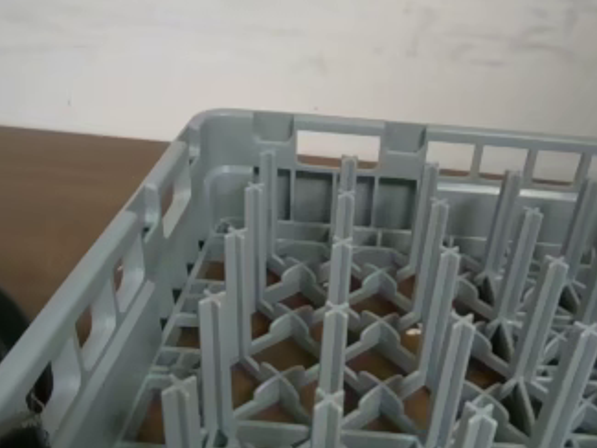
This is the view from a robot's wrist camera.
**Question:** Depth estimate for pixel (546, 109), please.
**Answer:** about 57.6 cm

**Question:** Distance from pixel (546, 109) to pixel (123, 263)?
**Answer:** about 45.2 cm

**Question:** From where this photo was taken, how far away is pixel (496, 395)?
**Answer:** about 31.4 cm

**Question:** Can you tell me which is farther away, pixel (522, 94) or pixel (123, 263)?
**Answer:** pixel (522, 94)

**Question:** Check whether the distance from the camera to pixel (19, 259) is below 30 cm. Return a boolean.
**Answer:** false

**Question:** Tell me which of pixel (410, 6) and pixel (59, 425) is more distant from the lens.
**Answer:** pixel (410, 6)

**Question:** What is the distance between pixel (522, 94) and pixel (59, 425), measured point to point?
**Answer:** about 50.6 cm

